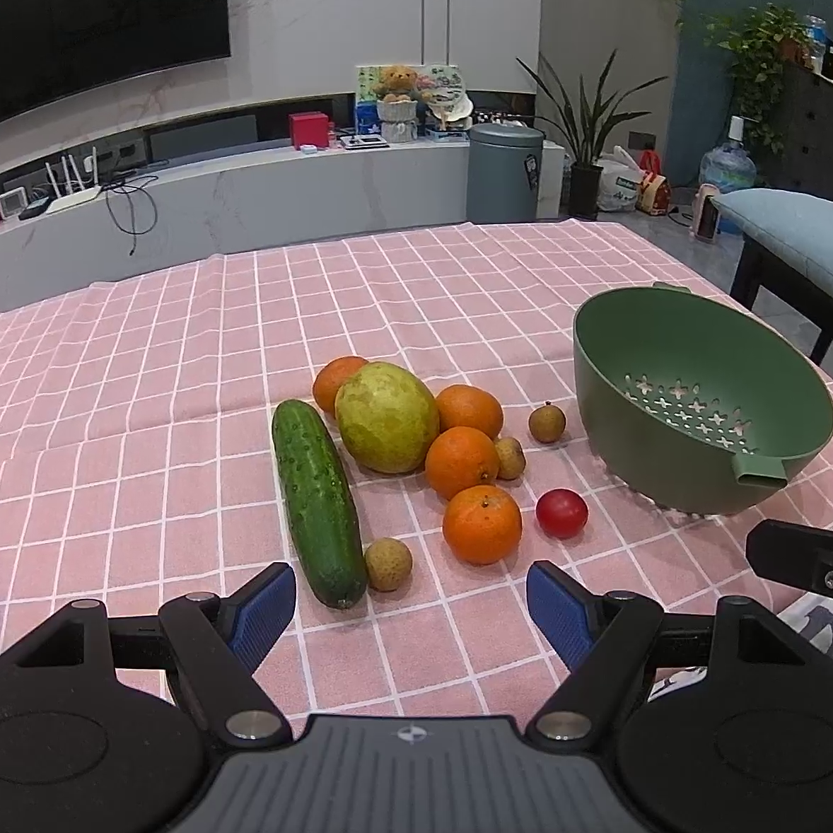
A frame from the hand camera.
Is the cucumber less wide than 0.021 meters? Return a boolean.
False
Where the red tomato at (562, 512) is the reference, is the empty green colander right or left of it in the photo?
Right.
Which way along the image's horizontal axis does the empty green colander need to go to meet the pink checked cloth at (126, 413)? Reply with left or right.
Left.
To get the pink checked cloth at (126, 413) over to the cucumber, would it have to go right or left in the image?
Right.
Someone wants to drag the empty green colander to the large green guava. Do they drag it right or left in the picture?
Left.
